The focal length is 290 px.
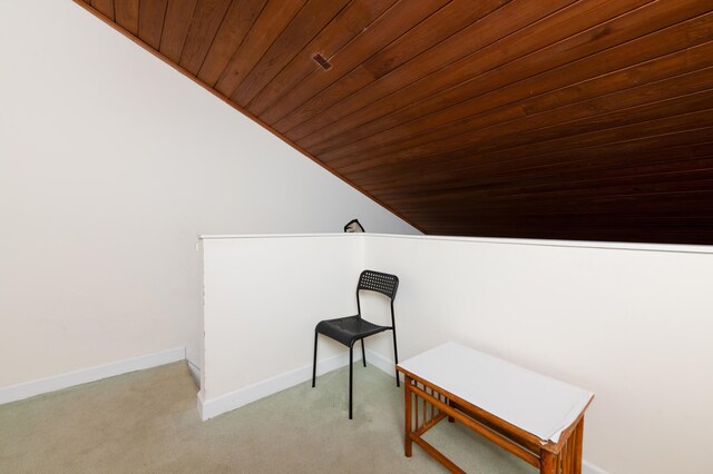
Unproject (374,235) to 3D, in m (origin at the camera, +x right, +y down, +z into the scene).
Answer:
(0.14, -0.01, 2.29)

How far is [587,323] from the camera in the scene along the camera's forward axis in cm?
124

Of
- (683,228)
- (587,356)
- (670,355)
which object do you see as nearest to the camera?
(670,355)

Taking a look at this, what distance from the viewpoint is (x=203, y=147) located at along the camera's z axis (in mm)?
2391

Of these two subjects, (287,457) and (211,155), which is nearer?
(287,457)

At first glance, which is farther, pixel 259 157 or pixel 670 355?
pixel 259 157

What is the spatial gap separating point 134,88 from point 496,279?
275cm

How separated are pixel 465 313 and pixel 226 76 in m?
2.32

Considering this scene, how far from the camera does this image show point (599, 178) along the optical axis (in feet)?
6.11

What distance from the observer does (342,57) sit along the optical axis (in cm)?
159

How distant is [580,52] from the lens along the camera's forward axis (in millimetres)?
1175

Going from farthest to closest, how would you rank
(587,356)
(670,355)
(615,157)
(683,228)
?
(683,228) > (615,157) > (587,356) > (670,355)

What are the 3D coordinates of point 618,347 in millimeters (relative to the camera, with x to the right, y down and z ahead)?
(1051, 444, 1168)

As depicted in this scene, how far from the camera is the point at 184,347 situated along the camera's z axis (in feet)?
7.99

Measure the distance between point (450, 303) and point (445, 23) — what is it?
142cm

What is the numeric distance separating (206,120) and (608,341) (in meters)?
2.91

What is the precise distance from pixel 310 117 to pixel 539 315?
2.00m

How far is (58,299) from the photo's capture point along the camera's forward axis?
196 cm

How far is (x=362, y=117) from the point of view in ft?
6.72

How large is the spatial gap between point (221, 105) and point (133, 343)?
6.61ft

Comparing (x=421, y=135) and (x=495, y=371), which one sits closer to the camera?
(x=495, y=371)

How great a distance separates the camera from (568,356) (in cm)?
130

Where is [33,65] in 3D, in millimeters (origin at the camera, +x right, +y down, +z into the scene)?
(-2006, -1071, 1813)
